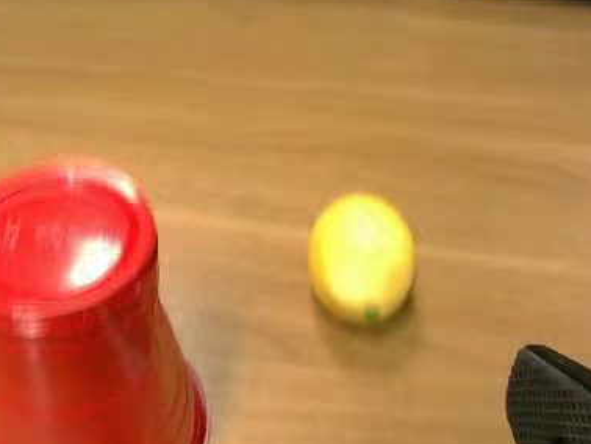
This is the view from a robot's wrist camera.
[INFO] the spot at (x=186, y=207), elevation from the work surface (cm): 0
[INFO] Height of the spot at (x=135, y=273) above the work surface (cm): 11
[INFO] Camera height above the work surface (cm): 24
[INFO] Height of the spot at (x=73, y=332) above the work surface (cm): 10
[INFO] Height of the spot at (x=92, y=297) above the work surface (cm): 11
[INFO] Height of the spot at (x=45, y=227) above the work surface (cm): 11
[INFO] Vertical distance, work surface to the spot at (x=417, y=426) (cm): 0
